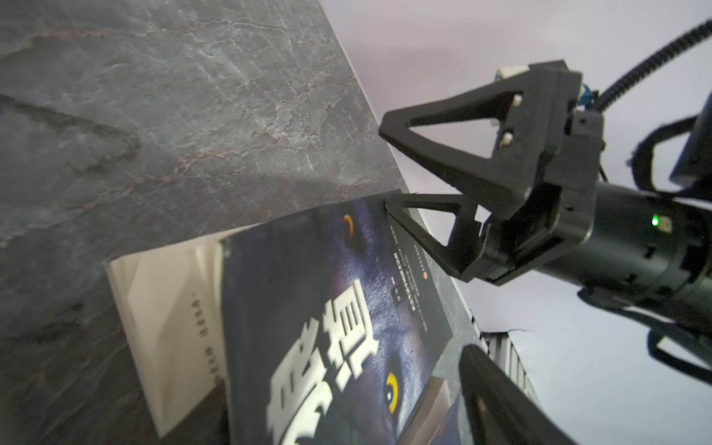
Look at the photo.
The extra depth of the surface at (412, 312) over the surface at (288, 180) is 0.034 meters.
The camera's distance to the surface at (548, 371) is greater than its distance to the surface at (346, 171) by 0.180 meters.
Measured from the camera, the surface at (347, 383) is 0.135 meters away.
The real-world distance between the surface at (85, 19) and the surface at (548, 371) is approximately 0.589 meters.
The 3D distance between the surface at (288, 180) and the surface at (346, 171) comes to 0.060 meters.
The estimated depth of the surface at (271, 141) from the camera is 0.165 meters.
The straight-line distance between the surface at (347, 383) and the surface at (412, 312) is 0.083 meters.
